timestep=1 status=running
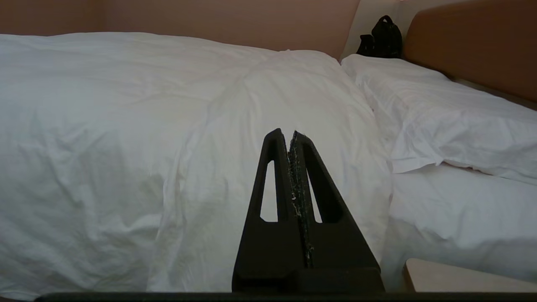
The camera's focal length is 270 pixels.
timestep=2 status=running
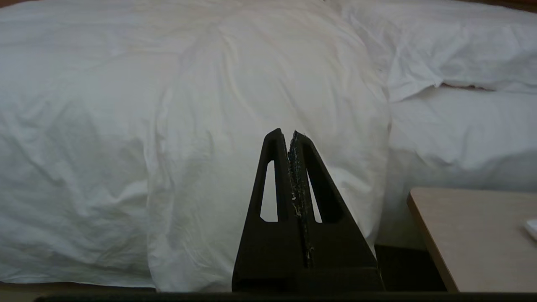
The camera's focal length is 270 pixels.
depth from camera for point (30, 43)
25.6 inches
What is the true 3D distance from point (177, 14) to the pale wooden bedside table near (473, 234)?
45.1 inches
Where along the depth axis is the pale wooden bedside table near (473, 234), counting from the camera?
12.9 inches
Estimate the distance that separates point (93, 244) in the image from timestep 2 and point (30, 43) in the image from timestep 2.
20.6 inches
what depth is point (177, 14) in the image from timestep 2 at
41.7 inches
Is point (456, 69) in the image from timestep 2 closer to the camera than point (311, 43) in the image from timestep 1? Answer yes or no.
yes
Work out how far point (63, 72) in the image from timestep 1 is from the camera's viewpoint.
28.6 inches
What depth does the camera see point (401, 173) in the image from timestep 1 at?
20.0 inches
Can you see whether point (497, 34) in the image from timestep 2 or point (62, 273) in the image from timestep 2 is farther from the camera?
point (62, 273) in the image from timestep 2
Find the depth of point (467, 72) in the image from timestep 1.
43.4 inches
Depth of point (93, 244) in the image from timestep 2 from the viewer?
19.7 inches
